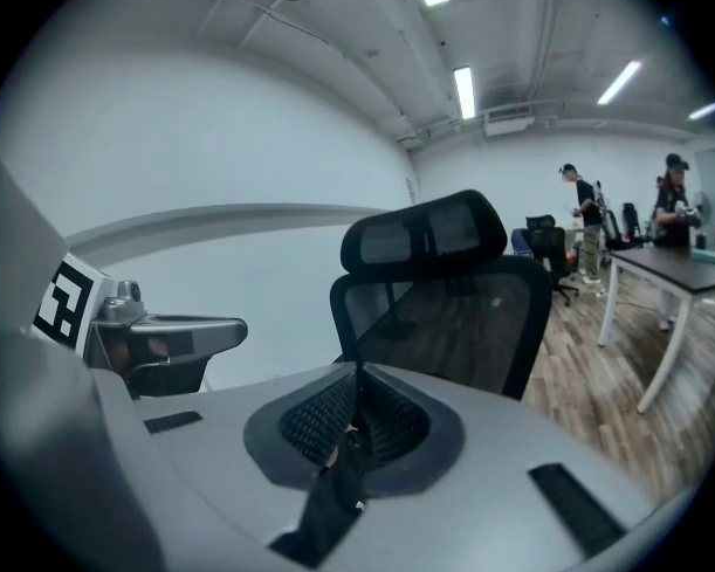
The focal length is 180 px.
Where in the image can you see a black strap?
(331, 504)

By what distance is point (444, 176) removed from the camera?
10.529 ft

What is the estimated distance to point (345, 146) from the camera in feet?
5.445

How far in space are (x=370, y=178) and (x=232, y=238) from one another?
1770 mm

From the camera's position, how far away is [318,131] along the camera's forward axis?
1.354 meters

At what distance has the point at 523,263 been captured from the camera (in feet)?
0.888

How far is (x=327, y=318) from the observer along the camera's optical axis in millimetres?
1537

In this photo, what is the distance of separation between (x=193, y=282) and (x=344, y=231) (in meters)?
1.387

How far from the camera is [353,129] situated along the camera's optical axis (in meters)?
1.799

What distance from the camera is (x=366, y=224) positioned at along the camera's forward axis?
42.7 cm

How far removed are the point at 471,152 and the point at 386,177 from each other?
2.223 metres

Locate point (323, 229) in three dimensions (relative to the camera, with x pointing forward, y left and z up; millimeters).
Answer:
(1557, 311, 513)

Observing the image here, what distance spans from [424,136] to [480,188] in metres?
1.559

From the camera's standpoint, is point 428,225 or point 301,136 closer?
point 428,225

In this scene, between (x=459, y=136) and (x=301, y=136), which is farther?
(x=459, y=136)

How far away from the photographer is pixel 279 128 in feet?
3.398

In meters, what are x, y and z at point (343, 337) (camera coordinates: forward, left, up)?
(0.495, 0.040, -0.147)

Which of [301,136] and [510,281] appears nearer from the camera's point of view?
[510,281]
